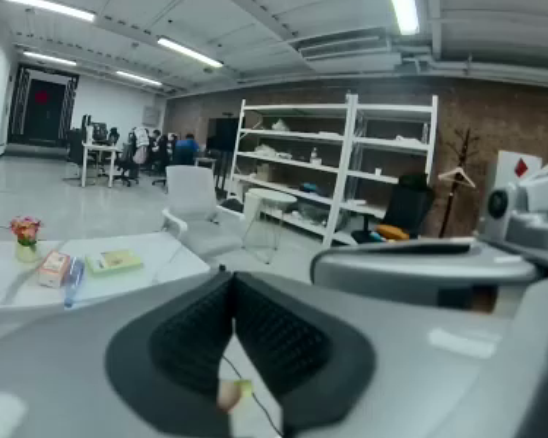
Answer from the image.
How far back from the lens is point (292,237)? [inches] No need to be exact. Approx. 124 inches
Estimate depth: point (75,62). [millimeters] Approx. 2680 millimeters
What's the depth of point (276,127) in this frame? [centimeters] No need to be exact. Approx. 344 centimeters
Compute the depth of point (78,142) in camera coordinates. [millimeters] Approx. 2641 millimeters
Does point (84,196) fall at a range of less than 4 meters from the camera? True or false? True
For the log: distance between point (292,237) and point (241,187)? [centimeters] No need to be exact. Approx. 138 centimeters
